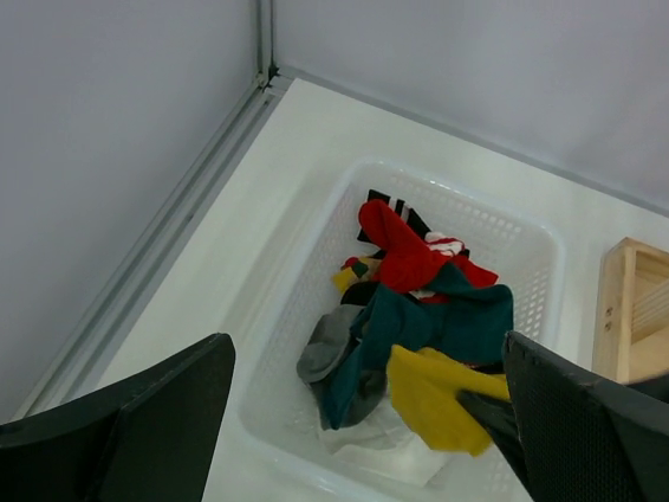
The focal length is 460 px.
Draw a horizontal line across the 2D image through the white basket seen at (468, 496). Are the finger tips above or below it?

above

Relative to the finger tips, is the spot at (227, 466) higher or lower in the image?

lower

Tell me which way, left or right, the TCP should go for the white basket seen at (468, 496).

right

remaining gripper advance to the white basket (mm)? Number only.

46

